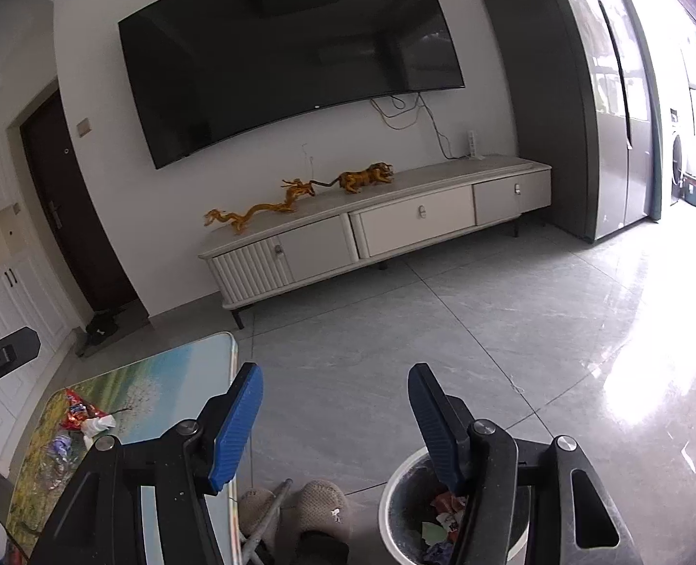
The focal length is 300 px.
Of the spot at pixel x=245, y=137 and the spot at pixel x=233, y=461, the camera is farther from the spot at pixel x=245, y=137.
Checking the spot at pixel x=259, y=97 against the spot at pixel x=244, y=194, the one with less depth is the spot at pixel x=259, y=97.
From where the picture was taken, the spot at pixel x=255, y=235 is about 114.5 cm away.
From where the picture was taken, the spot at pixel x=547, y=274 is about 113.5 cm away.
